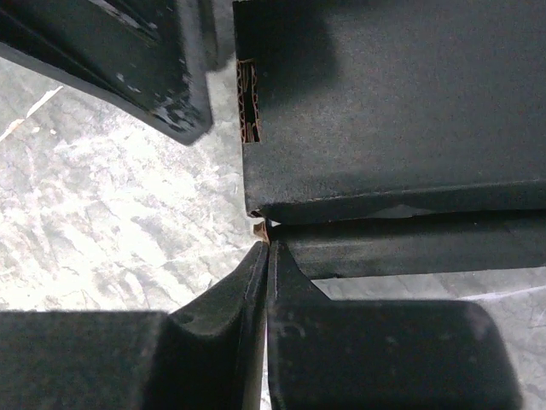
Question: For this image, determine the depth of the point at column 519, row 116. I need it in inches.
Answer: 4.5 in

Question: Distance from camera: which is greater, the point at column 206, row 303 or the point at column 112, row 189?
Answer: the point at column 112, row 189

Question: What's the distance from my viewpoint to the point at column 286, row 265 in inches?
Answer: 4.4 in

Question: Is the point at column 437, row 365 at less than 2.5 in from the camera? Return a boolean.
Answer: true

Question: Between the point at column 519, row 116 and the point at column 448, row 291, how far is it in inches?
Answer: 3.2 in

